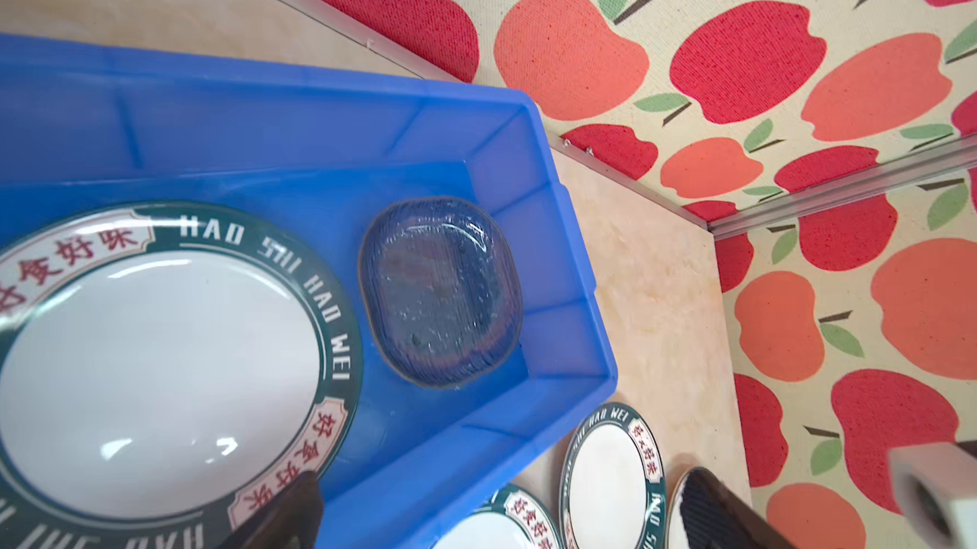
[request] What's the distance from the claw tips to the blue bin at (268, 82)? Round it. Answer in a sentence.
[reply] The gap from the gripper tips to the blue bin at (268, 82) is around 8 in.
